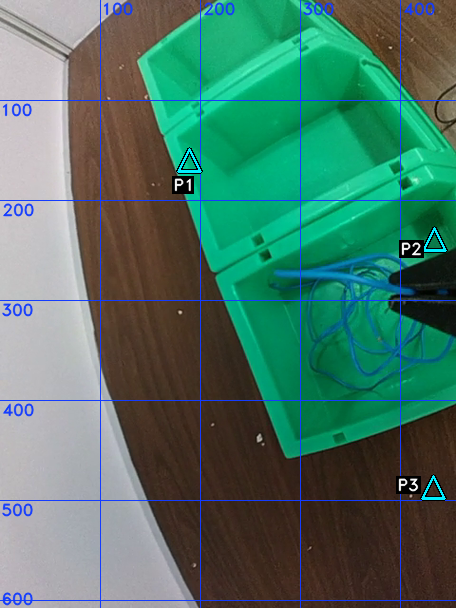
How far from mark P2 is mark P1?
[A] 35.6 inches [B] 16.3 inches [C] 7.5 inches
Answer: C
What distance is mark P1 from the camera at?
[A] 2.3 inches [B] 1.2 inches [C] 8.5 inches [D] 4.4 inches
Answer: C
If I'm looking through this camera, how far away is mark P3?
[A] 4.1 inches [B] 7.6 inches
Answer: B
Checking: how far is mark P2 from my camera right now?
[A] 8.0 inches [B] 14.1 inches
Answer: A
